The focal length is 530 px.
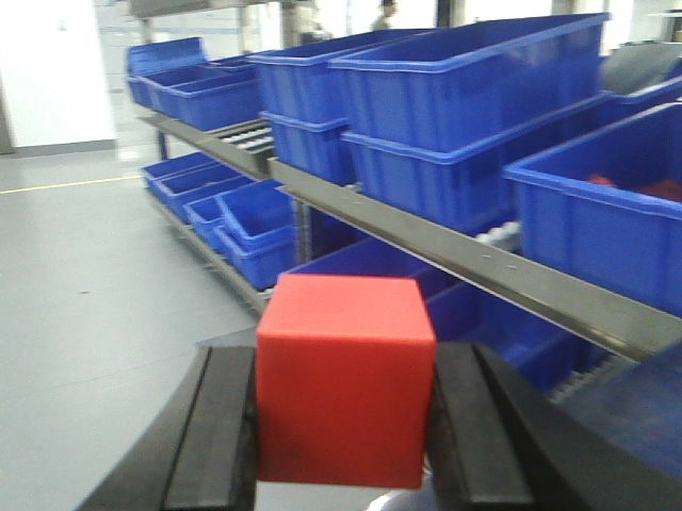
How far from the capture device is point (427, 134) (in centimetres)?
100.2

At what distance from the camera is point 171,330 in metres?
2.523

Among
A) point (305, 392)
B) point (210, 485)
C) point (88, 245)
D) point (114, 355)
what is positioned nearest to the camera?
point (210, 485)

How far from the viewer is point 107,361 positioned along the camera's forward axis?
90.49 inches

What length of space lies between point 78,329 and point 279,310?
2.775m

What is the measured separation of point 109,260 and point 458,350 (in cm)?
354.2

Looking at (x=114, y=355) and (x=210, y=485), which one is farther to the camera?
(x=114, y=355)

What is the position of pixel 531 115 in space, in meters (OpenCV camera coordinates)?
(0.371, -0.236, 1.042)

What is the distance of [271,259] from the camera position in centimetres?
228.5

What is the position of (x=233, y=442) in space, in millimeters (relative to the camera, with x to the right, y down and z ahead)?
(-17, 33, 86)

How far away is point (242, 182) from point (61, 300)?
116.0 centimetres

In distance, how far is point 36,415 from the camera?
1.977 meters

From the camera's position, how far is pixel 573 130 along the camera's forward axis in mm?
1115

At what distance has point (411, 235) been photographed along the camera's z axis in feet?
3.591

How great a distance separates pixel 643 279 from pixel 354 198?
27.29 inches

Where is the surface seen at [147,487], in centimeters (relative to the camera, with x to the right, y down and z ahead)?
(-2.7, 3.5, 7.4)

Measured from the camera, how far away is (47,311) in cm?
272.8

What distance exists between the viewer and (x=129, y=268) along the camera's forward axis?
320.3 centimetres

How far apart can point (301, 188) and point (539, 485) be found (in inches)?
57.69

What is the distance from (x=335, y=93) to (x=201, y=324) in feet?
5.436

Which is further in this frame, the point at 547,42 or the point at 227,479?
the point at 547,42

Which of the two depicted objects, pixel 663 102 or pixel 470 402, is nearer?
pixel 470 402

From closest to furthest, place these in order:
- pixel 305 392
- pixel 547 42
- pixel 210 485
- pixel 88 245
pixel 210 485 → pixel 305 392 → pixel 547 42 → pixel 88 245
